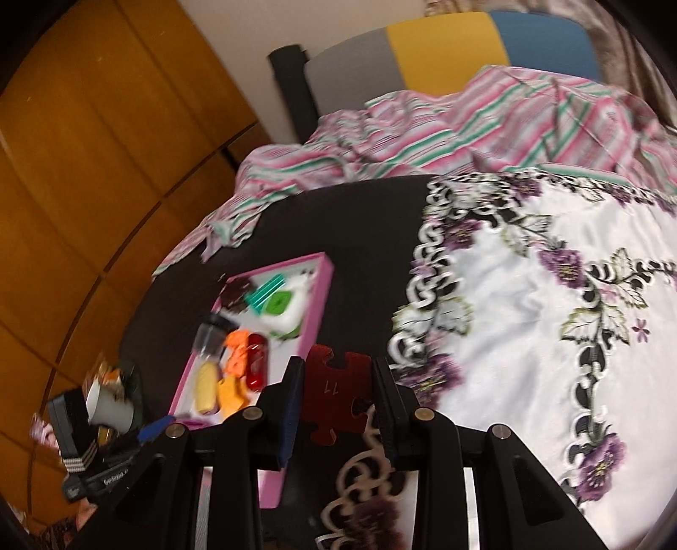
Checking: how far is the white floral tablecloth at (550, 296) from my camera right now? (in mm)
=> 193 millimeters
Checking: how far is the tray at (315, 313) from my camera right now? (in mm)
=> 294 millimeters
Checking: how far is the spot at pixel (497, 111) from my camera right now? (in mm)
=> 423 millimeters
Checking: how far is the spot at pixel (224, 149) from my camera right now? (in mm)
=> 1053 millimeters
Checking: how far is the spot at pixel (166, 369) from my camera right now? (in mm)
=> 398 millimeters
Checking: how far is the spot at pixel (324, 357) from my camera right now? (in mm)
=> 120 millimeters
